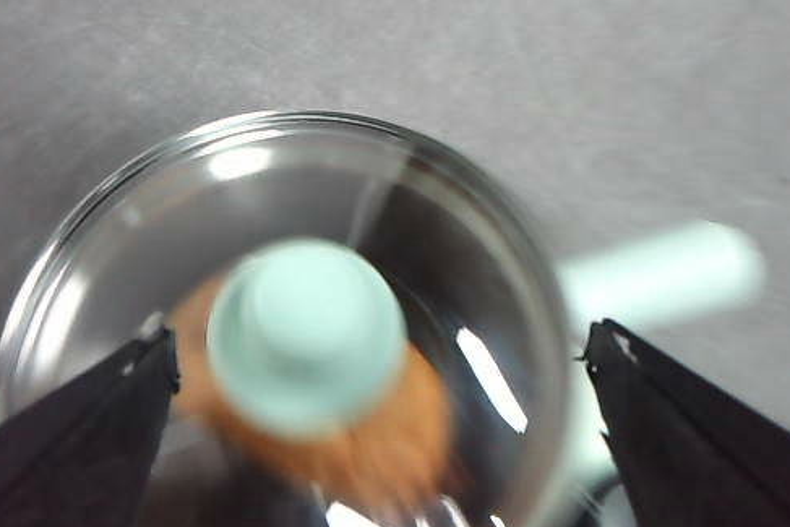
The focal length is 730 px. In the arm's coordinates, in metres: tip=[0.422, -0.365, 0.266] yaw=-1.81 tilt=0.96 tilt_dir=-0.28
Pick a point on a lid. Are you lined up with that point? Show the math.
Lid: at (420, 415)
Spot straight below the gripper: (371, 474)
Offset right in the picture ≈ 0.014 m
Offset up in the picture ≈ 0.016 m
Picture right, in the arm's axes = (cos(yaw), sin(yaw)) = (cos(-1.81), sin(-1.81)) = (-0.237, -0.972)
Picture up, in the arm's axes = (-sin(yaw), cos(yaw)) = (0.972, -0.237)
Move = offset right × picture right + offset up × picture up = 0.014 × (-0.237, -0.972) + 0.016 × (0.972, -0.237) = (0.012, -0.017) m
New position = tip + move = (0.422, -0.365) + (0.012, -0.017) = (0.434, -0.382) m
Length of the move = √(0.012² + (-0.017)²) = 0.021 m
Lined up (within 0.02 m)? 0.021 ≥ 0.02, so no
